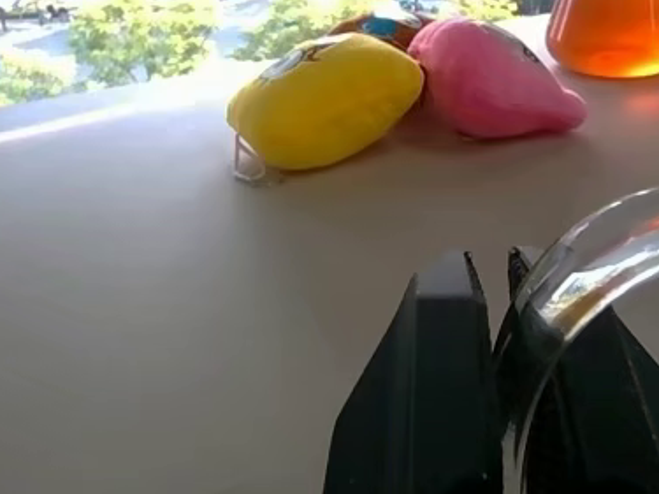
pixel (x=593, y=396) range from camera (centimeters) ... 6.5
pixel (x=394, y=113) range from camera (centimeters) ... 35.3
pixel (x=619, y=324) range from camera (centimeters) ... 7.2
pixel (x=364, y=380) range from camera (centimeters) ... 7.2
